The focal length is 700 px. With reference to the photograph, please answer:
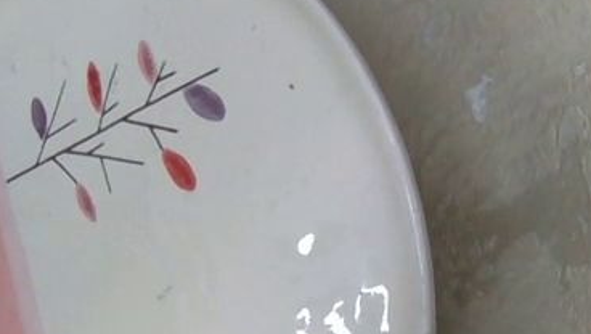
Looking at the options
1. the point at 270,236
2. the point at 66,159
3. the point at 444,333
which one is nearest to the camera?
the point at 270,236

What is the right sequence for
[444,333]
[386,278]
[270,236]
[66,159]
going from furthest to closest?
[66,159]
[444,333]
[270,236]
[386,278]

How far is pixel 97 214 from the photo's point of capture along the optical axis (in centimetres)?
22.0

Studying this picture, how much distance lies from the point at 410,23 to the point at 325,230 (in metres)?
0.074

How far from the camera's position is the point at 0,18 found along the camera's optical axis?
0.780 feet

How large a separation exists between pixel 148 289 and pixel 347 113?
84mm

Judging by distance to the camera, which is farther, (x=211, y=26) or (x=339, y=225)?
(x=211, y=26)

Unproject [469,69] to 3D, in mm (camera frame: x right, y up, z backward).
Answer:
(51, 28, -200)

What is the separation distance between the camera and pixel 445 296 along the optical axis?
20.3cm

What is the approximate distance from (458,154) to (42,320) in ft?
0.460

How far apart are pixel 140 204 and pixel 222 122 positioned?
0.038 metres

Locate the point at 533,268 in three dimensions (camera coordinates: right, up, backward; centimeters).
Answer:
(6.9, -2.9, -19.2)

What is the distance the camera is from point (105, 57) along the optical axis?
21.3cm

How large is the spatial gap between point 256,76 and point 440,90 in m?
0.056

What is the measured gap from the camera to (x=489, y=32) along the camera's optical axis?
198mm

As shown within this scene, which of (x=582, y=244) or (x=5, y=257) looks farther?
(x=5, y=257)

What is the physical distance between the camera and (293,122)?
176 mm

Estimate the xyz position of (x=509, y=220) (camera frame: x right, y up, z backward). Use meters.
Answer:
(0.062, -0.016, -0.195)

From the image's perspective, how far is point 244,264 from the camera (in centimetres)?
18.6

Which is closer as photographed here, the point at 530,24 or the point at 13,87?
the point at 530,24

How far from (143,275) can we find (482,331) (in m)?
0.099

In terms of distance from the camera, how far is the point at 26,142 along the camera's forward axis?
236 millimetres

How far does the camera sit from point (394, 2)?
0.686 ft
